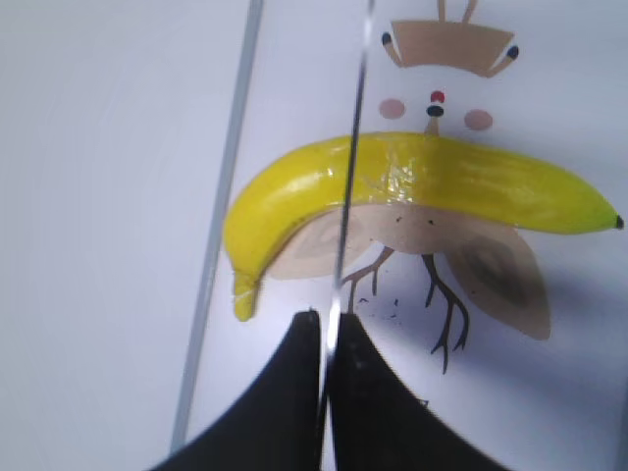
Between pixel (x=64, y=23) and pixel (x=347, y=44), the one that lies farther from the camera is pixel (x=64, y=23).
The distance from the camera to pixel (x=19, y=319) is 302 mm.
Pixel (x=398, y=428) appears at a camera distance of 71 mm.
The distance between the lens and pixel (x=561, y=378) is 227 mm.
Pixel (x=392, y=38) is at a depth of 248 mm.
The picture puts pixel (x=145, y=419) at a depth of 280 mm.
Pixel (x=19, y=319) lies at a distance from pixel (x=145, y=419) of about 104 mm.
